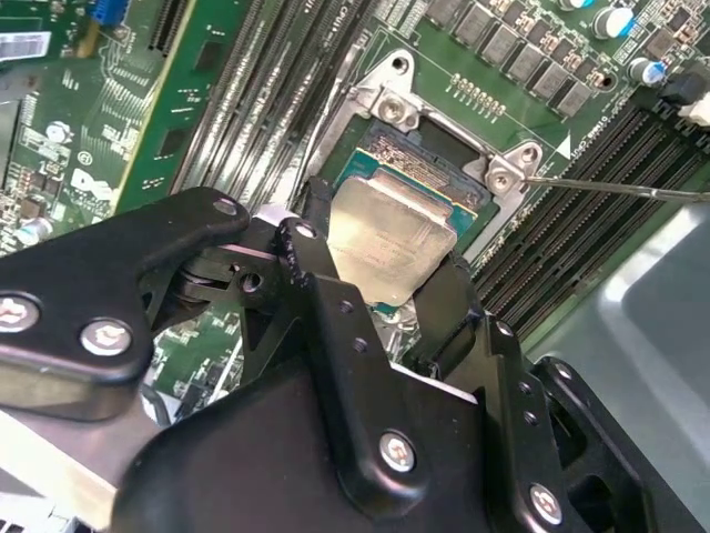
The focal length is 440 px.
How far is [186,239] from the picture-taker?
0.088m

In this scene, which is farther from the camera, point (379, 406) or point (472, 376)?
point (472, 376)

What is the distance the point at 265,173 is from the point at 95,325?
110mm

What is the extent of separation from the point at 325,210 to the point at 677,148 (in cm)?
12.5

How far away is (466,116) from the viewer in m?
0.152

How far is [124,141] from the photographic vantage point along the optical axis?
0.526ft

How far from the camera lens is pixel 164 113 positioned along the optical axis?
0.128 m

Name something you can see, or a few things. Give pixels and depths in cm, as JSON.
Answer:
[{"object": "thin lever rod", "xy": [622, 189], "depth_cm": 11.7}, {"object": "cpu", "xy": [394, 233], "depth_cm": 14.3}]

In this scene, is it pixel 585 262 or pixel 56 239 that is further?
pixel 585 262

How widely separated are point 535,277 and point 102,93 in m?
0.177

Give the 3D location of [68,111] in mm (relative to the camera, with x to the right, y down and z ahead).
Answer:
(-101, -54, 155)

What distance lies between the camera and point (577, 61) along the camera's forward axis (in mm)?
141

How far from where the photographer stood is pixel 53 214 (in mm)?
176

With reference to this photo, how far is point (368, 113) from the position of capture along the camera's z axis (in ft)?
0.492

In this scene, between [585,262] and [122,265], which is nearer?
[122,265]

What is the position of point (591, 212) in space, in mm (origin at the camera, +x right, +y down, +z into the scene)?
(91, -20, 167)

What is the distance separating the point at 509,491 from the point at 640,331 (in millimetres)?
125

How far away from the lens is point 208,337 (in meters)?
0.205
